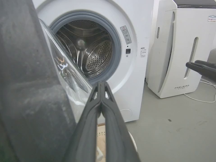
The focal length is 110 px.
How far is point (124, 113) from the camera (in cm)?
65.7
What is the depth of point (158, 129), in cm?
67.0
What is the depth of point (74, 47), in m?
0.81
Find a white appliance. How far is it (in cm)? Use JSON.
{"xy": [181, 44], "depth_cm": 71.1}
